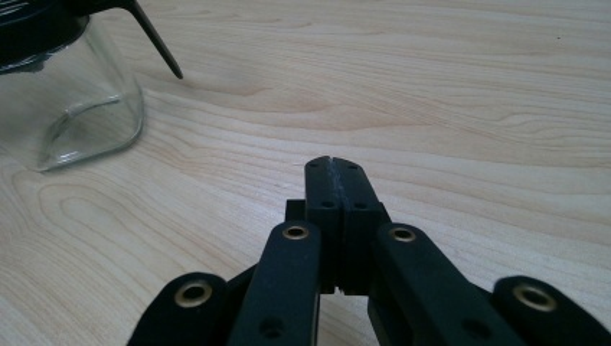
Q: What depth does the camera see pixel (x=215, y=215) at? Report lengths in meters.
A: 0.155 m
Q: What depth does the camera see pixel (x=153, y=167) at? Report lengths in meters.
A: 0.183 m
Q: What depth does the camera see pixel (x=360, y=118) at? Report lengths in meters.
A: 0.187 m
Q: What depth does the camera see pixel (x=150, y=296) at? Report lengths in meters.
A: 0.133 m
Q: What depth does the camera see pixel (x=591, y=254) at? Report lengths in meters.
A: 0.121 m
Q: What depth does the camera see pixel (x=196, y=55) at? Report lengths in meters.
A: 0.263 m
